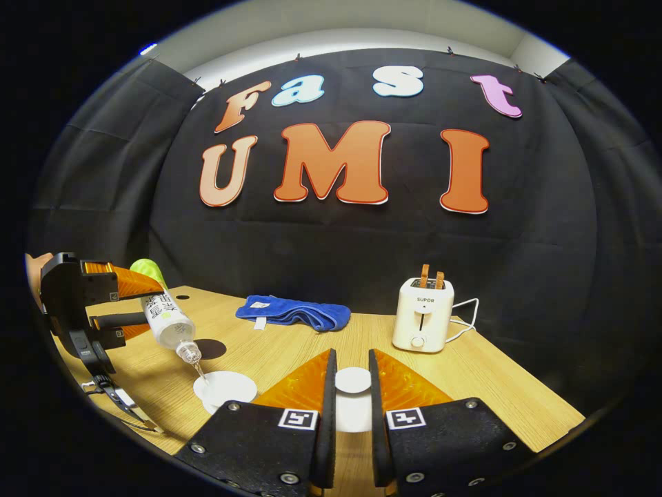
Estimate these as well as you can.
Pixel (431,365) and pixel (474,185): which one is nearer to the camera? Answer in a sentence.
When pixel (431,365) and pixel (474,185) are compared by distance to the camera, the closer is pixel (431,365).
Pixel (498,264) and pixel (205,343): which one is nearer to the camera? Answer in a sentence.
When pixel (498,264) and pixel (205,343) are compared by distance to the camera, the closer is pixel (205,343).
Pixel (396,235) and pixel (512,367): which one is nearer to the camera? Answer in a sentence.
When pixel (396,235) and pixel (512,367) are compared by distance to the camera, the closer is pixel (512,367).
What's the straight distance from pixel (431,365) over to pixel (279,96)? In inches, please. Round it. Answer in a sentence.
Between pixel (431,365) and pixel (279,96), the distance is 44 inches.
